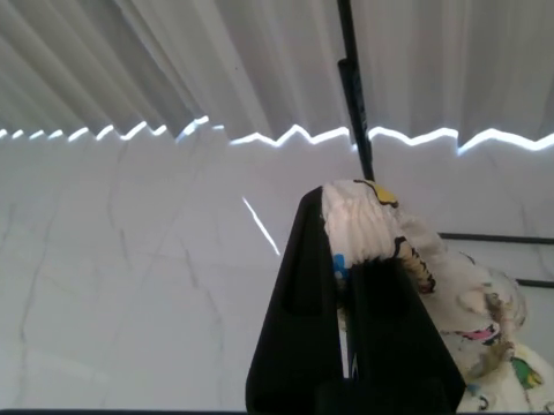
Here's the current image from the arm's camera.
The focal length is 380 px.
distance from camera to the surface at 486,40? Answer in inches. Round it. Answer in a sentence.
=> The distance from the camera to the surface at 486,40 is 43 inches.
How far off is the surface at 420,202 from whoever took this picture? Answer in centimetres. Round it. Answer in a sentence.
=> The camera sees the surface at 420,202 at a depth of 131 centimetres.
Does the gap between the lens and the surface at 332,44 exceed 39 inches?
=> Yes
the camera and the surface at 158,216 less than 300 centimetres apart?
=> Yes
